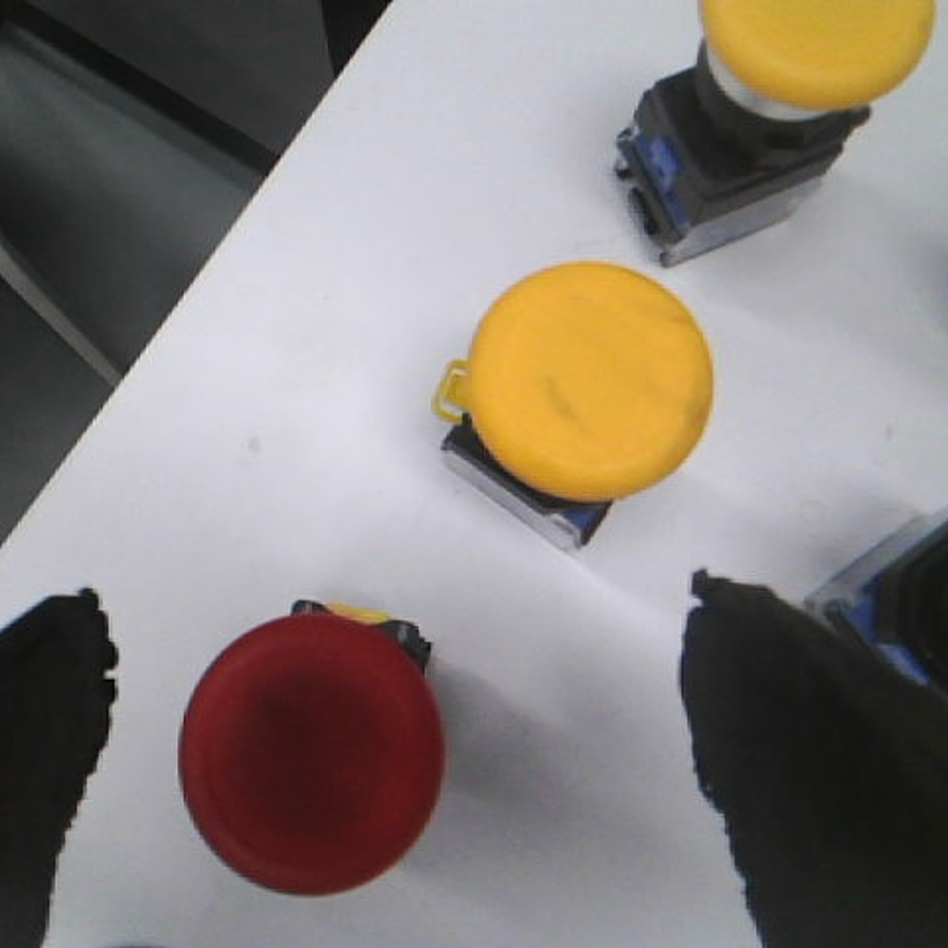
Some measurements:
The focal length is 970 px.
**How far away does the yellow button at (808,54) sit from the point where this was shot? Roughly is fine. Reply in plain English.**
Looks like 6 inches.

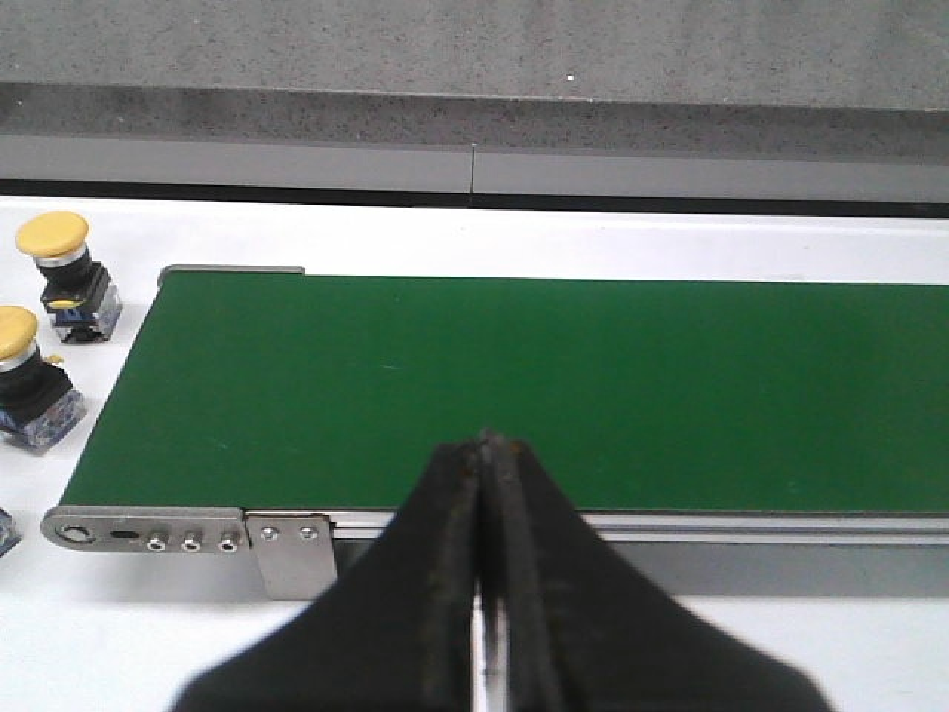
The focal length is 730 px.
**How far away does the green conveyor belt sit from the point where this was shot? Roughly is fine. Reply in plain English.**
Looks like 14 inches.

